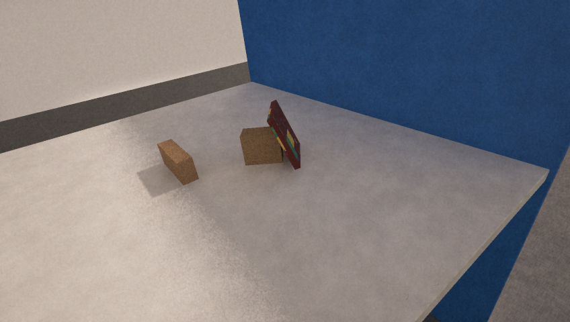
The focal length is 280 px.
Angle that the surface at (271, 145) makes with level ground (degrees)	90
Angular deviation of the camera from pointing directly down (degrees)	59
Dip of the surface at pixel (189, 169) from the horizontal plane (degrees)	90
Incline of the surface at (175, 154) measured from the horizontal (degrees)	0
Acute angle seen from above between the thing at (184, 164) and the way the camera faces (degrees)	35
